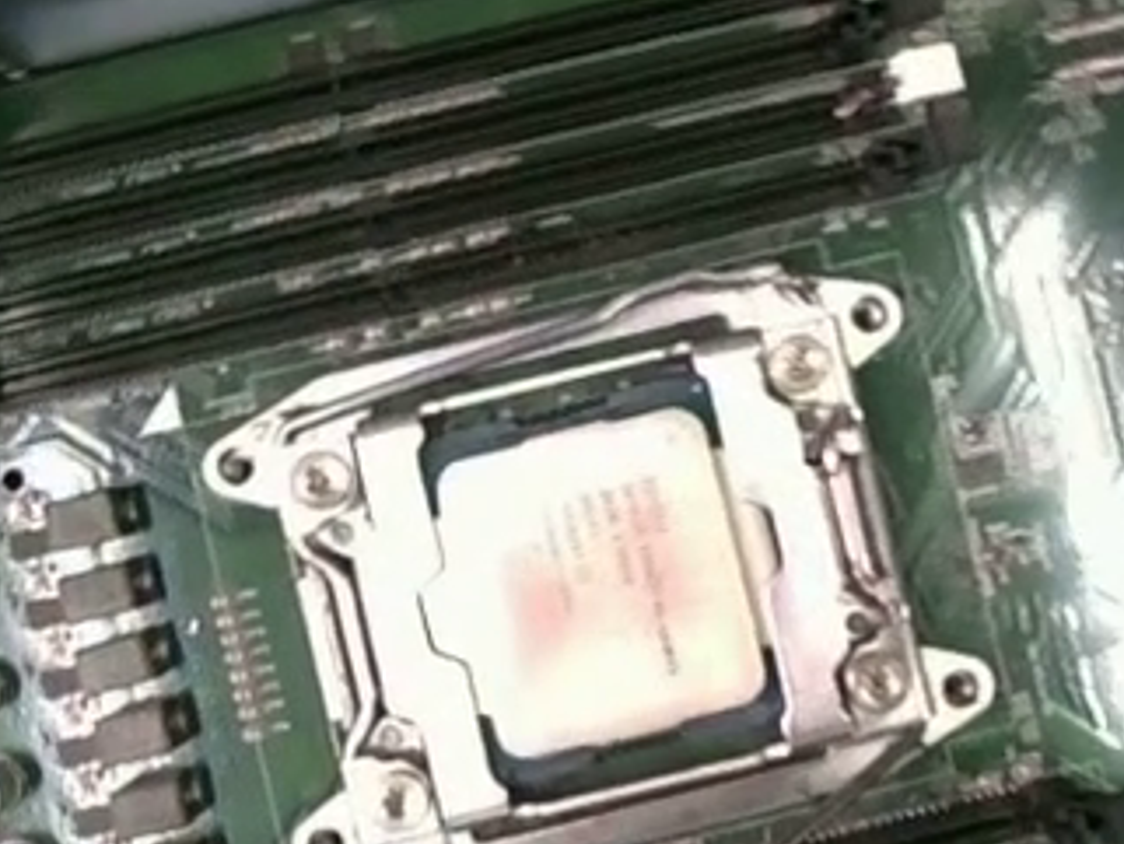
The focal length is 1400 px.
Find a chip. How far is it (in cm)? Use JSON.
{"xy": [593, 600], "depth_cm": 19.3}
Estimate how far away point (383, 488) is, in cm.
19.5
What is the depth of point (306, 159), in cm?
19.8
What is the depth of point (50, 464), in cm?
19.9
